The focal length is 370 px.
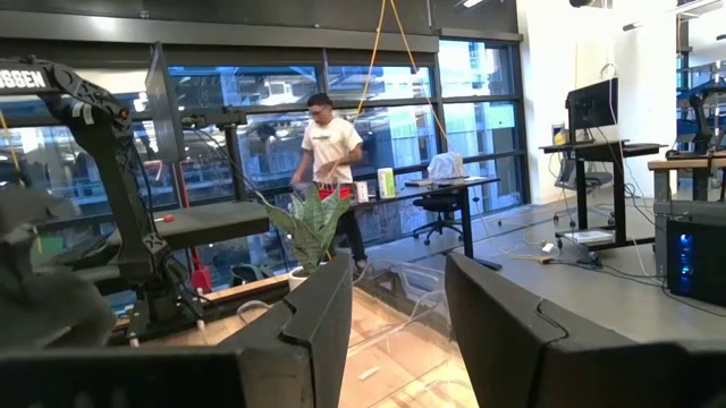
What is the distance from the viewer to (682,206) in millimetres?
2455

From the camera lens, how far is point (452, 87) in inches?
198.94

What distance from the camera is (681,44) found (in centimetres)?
454.7

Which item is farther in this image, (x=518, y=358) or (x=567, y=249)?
(x=567, y=249)

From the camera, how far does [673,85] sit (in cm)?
455.4

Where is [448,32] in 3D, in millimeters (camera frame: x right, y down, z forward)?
(1033, -2270, 4808)

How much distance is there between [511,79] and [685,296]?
13.073 ft

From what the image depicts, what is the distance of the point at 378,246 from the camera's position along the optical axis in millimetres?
4418

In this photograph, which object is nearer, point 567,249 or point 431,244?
point 567,249

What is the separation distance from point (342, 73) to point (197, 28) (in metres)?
1.56

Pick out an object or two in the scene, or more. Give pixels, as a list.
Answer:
- person [329,159]

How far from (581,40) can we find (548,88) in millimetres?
725

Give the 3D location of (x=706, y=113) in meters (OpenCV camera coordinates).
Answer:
(2.354, -0.637, 2.547)

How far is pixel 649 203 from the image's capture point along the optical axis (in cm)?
339.8

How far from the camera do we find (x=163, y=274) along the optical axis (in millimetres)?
661

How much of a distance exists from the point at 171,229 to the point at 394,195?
189.5cm

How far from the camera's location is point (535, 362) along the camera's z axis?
0.198ft

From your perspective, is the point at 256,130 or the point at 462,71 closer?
the point at 256,130
